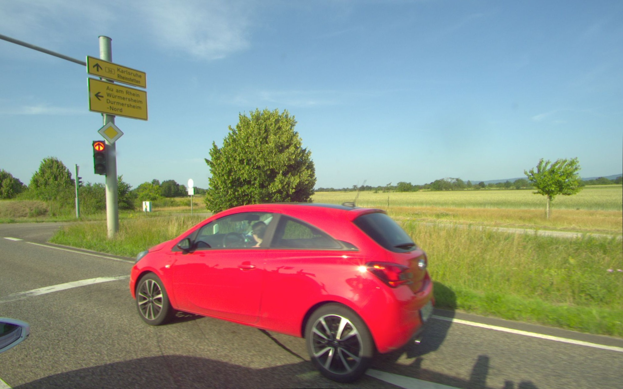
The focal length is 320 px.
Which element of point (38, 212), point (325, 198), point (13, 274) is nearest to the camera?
point (13, 274)

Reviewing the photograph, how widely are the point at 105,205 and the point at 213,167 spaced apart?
16.8 meters

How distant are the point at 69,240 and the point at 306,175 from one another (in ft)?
39.2

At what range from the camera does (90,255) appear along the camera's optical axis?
8.95 m

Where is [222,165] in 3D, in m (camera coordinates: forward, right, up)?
(18.55, -5.23, 1.94)

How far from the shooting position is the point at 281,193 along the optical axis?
759 inches

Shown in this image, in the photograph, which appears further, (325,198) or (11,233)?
(325,198)

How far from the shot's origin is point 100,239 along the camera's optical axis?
10950 millimetres

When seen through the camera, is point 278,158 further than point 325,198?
No

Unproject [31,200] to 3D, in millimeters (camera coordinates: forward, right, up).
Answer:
(28490, -25105, -18)

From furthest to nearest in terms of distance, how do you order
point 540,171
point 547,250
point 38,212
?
point 38,212 → point 540,171 → point 547,250

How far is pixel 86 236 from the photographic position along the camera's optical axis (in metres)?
11.6

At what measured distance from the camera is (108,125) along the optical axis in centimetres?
1141

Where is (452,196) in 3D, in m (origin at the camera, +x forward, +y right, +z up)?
(56.02, 24.74, 0.59)

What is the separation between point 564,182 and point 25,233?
30598mm

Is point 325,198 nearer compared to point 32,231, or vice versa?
point 32,231

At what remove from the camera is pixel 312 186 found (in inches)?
832

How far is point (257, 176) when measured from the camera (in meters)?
18.7

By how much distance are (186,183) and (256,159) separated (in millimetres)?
6549

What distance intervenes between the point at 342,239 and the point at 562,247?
9.92m

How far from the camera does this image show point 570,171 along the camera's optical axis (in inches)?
818

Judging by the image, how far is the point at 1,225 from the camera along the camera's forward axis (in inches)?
716

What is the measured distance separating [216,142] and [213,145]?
22 centimetres
